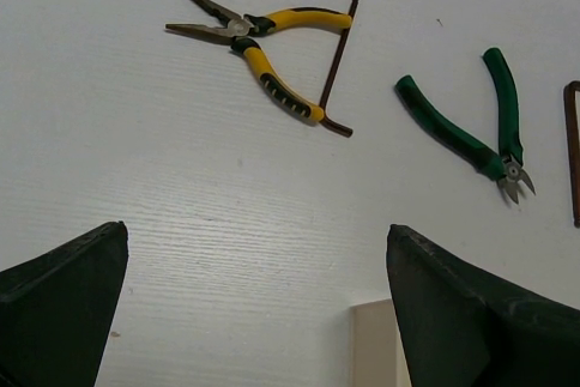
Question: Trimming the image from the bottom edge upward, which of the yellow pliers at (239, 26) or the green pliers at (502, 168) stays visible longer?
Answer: The yellow pliers

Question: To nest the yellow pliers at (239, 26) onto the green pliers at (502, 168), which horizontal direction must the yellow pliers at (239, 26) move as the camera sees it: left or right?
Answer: Right

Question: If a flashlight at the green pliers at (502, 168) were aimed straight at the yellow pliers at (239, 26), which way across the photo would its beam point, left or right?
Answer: Left

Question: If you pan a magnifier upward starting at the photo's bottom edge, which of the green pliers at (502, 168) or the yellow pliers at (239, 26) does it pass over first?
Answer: The green pliers

